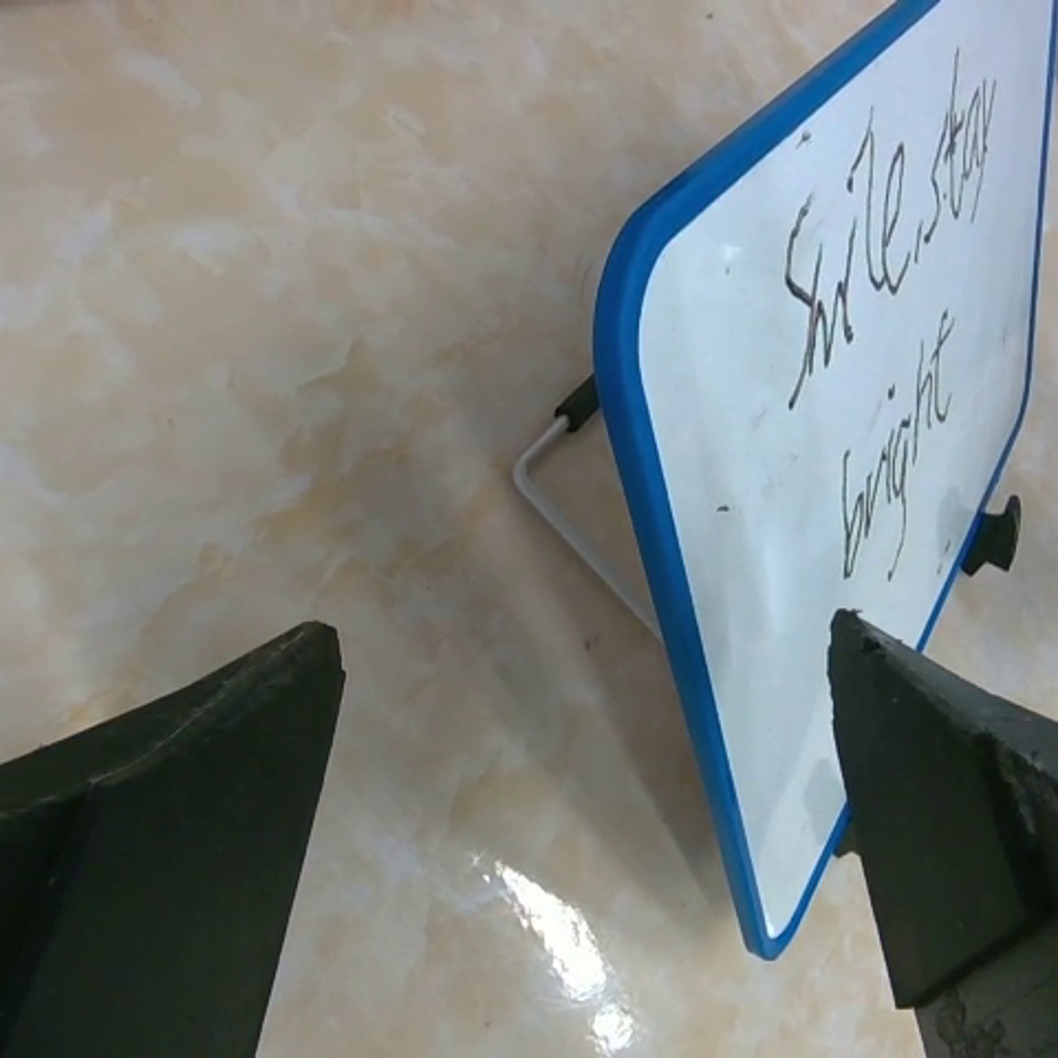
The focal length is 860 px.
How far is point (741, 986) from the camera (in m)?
0.26
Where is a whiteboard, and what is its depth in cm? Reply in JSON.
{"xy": [814, 307], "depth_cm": 17.5}
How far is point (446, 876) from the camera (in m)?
0.23
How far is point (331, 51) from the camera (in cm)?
29.6
